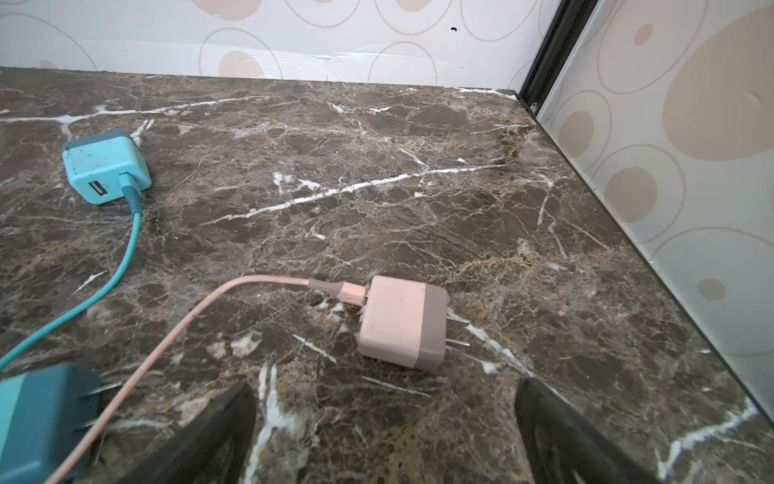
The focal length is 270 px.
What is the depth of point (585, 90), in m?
0.355
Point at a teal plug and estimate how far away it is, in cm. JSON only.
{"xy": [98, 157], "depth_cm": 19.4}
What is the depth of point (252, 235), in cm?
20.1
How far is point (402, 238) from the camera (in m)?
0.213
